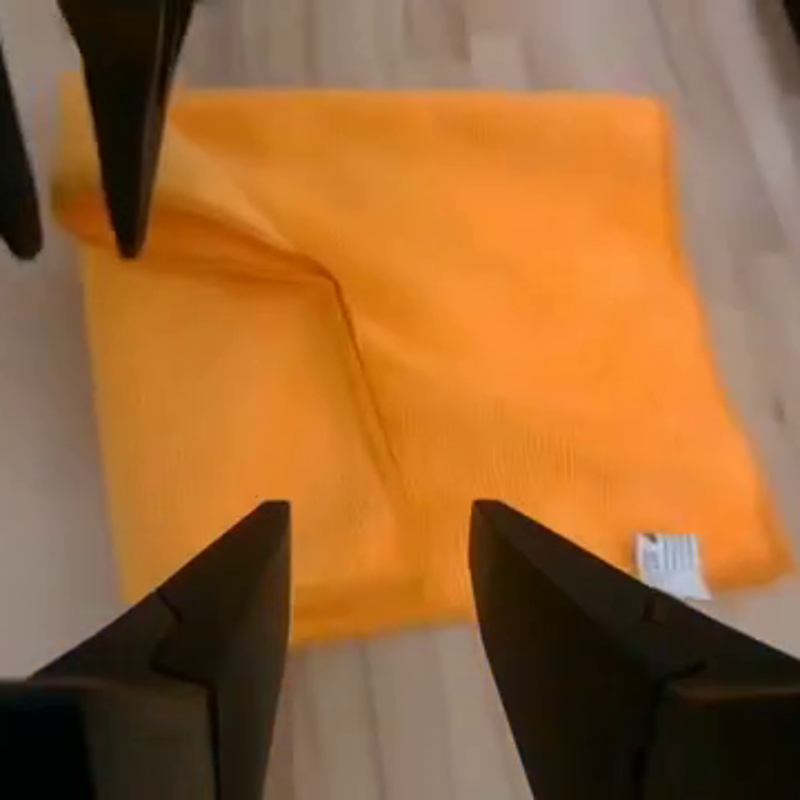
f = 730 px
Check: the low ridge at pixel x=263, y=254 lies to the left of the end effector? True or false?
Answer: true
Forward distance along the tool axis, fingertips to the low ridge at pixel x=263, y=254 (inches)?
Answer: Around 5.5 in forward.
